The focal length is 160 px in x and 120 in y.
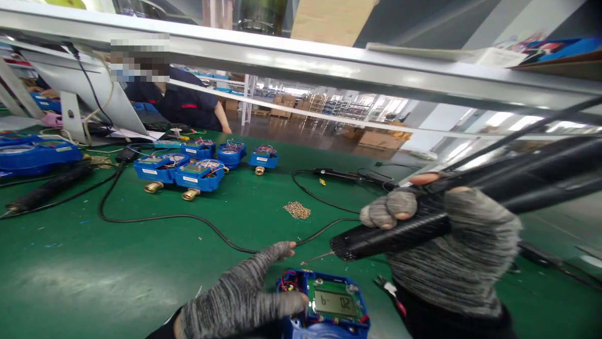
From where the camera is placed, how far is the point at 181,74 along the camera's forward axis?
86.9 cm

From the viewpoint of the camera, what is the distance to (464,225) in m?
0.120

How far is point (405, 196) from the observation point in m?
0.157

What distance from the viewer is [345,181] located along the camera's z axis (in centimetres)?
73.1

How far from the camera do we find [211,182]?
0.391 metres

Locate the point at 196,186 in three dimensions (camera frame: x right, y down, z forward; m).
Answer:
(-0.291, 0.062, 0.386)

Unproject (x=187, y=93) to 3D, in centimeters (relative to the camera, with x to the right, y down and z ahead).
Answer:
(-74.3, -65.9, 91.5)

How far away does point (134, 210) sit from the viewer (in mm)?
325

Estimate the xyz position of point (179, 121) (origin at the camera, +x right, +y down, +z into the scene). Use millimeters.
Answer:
(-923, -489, 1044)

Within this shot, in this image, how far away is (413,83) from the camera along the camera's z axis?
32.9 cm

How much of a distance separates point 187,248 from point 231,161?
0.388 metres

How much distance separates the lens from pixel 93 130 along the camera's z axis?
703mm

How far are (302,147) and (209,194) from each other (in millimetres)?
1680

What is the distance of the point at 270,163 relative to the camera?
0.627 metres
